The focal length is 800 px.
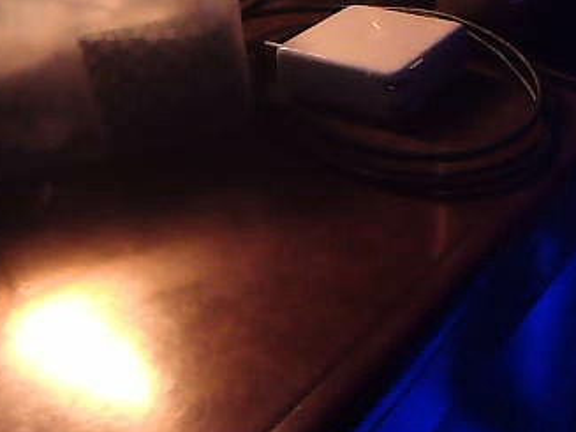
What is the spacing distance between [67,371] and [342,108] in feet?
0.674

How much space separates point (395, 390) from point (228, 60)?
7.81 inches

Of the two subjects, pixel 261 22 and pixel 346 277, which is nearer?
pixel 346 277

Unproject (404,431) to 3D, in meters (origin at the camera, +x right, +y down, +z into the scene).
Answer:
(0.042, 0.078, 0.285)

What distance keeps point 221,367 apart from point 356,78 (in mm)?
190

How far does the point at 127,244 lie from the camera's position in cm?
34.3

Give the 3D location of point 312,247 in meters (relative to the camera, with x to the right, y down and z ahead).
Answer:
(0.010, 0.013, 0.327)

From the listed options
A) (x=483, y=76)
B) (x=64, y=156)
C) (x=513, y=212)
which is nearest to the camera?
(x=513, y=212)

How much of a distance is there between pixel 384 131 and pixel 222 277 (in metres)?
0.131

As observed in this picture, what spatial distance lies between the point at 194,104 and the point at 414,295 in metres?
0.166

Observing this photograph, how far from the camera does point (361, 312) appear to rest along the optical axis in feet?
0.949

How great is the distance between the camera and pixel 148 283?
1.045 feet

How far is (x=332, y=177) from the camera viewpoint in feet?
1.227

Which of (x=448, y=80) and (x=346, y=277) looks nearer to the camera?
(x=346, y=277)

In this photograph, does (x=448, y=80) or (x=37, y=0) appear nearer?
(x=37, y=0)

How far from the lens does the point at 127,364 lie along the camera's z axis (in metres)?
0.280

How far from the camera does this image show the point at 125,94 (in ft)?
1.290

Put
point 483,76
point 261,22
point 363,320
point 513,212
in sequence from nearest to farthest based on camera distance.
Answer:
point 363,320
point 513,212
point 483,76
point 261,22

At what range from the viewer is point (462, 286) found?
0.302m

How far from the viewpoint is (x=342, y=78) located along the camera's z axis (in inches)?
16.33

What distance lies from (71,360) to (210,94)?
16.7 cm

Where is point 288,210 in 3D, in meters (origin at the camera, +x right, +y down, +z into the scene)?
(0.000, -0.002, 0.354)

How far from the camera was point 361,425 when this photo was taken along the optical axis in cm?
26.3
